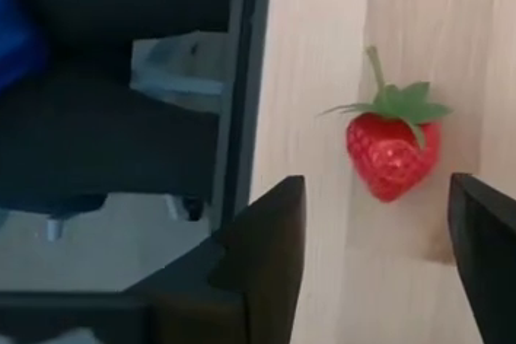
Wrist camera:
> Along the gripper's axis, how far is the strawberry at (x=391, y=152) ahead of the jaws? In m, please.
0.036
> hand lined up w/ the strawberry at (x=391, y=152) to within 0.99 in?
Yes.
